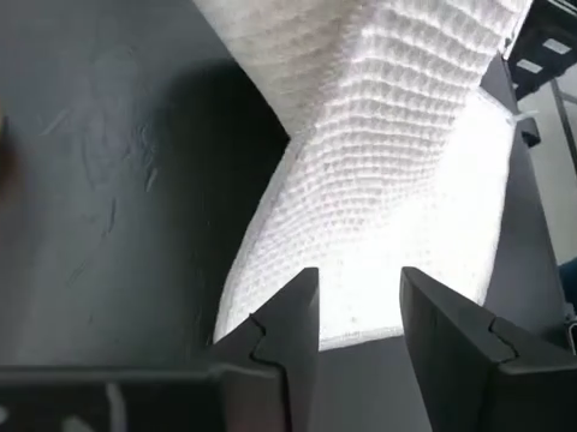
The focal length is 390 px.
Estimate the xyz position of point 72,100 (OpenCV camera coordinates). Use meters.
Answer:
(-0.117, -0.063, 0.224)

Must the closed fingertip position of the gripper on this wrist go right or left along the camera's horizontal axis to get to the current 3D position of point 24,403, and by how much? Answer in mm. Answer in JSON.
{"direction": "left", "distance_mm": 45}

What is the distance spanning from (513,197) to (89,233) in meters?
0.324

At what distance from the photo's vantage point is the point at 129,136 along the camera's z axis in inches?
9.00

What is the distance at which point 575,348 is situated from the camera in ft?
0.933

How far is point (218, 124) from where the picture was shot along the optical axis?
0.824 feet

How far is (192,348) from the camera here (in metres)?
0.202

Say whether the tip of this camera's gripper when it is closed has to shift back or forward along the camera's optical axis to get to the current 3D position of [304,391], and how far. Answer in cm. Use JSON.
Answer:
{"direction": "back", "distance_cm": 3.0}

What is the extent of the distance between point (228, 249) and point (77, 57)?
14.0 centimetres

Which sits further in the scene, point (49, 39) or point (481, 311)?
point (49, 39)

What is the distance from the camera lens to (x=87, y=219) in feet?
0.677

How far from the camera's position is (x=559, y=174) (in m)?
1.612

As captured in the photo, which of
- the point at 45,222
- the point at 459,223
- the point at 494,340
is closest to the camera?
the point at 494,340

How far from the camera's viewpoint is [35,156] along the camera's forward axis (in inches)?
8.18

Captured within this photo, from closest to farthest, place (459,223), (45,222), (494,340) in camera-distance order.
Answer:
(494,340), (45,222), (459,223)

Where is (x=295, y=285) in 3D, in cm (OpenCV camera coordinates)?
(0.2, 1.6, 9.2)

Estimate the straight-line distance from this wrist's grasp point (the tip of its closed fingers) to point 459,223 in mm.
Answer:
206

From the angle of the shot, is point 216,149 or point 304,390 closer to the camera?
point 304,390

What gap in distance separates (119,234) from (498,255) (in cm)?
27.1

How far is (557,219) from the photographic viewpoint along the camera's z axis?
1.504 m

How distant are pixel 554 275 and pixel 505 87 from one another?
0.638 feet

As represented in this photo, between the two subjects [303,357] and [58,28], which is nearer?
[303,357]

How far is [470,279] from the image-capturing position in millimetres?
274

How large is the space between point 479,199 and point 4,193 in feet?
1.010

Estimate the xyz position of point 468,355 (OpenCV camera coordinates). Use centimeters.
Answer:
(3.1, 2.4, 6.4)

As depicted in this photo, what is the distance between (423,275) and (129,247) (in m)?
0.161

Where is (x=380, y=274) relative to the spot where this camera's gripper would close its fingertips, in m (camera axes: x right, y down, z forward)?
(0.034, 0.015, 0.120)
